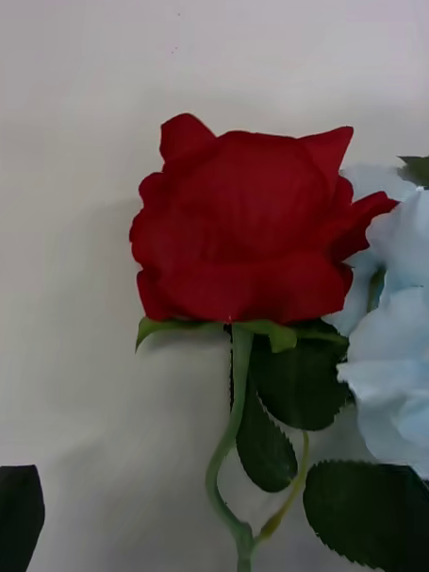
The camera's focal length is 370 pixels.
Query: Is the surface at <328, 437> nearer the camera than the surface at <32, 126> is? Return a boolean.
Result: false
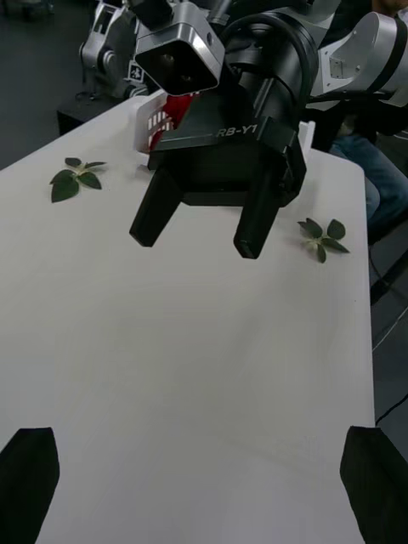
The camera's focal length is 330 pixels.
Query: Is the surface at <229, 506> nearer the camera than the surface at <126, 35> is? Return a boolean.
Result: true
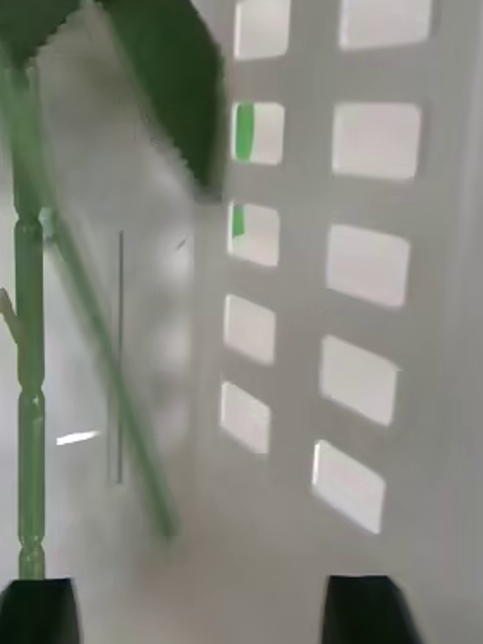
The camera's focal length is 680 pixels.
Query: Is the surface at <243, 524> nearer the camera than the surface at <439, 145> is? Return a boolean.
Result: false
